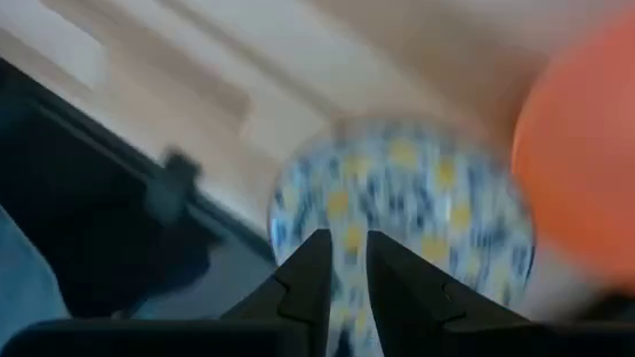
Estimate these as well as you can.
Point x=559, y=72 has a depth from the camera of 17.4 cm.
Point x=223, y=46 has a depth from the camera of 21.5 cm.
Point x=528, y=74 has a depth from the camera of 17.9 cm.
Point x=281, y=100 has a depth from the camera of 21.9 cm.
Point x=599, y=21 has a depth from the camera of 16.3 cm.
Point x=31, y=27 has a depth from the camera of 24.7 cm.
